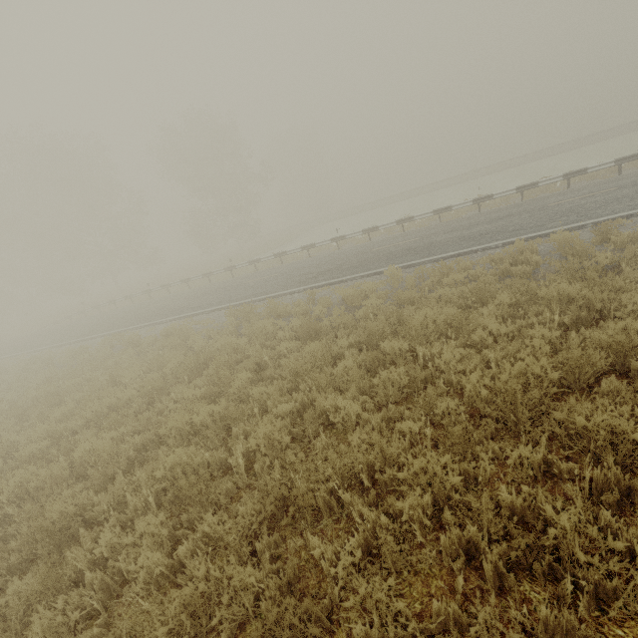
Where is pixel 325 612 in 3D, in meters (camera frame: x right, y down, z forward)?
(0.06, 2.67, 2.90)

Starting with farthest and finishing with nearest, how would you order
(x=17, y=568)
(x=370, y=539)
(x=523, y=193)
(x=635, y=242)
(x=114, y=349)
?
(x=523, y=193) > (x=114, y=349) > (x=635, y=242) > (x=17, y=568) > (x=370, y=539)

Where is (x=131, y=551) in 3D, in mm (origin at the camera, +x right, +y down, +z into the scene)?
(-2250, 2788, 3820)

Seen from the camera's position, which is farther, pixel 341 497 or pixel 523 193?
pixel 523 193

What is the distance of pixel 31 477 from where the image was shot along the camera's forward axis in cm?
563

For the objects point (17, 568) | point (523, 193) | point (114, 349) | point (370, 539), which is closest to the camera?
point (370, 539)

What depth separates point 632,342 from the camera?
4.25 metres

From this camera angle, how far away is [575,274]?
6879 mm

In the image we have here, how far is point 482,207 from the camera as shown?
734 inches

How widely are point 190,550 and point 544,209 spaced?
15.3 metres

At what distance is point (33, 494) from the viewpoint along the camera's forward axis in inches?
217

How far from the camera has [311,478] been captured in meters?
3.90

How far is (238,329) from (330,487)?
26.8ft

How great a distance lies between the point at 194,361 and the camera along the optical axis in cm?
882

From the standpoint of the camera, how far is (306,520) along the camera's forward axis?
3.75 metres

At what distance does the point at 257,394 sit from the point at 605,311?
6139 mm

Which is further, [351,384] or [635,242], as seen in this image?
[635,242]

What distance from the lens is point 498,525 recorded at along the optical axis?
2.92 meters

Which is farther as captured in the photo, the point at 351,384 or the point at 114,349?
the point at 114,349

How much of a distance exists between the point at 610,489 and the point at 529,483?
73cm

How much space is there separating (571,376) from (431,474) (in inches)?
101
